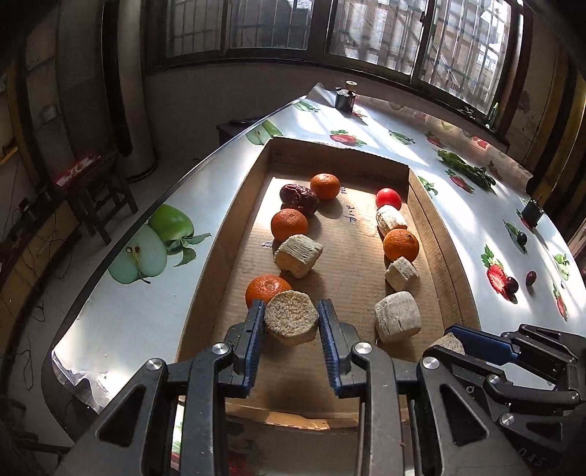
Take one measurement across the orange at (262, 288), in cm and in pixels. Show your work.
Physical span: about 2.9 cm
Endpoints: (245, 299), (282, 278)
Span in pixels = sqrt((282 - 245)^2 + (299 - 278)^2) = 43 px
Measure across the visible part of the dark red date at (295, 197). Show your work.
Physical span: about 4.1 cm
Endpoints: (279, 192), (317, 205)
Span in pixels = sqrt((317 - 279)^2 + (205 - 192)^2) = 40 px
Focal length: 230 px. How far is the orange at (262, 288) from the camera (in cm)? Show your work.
Distance = focal length * physical span / span in pixels = 230 * 2.9 / 43 = 15.5 cm
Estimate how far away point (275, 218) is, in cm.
18.9
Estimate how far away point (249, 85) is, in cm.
114.9
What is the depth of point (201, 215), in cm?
20.9
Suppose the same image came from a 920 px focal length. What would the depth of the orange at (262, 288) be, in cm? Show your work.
Distance = focal length * physical span / span in pixels = 920 * 2.9 / 43 = 62.0 cm
